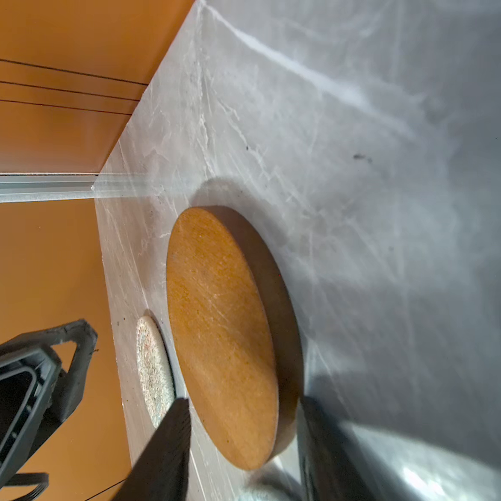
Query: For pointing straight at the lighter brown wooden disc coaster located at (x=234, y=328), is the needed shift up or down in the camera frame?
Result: up
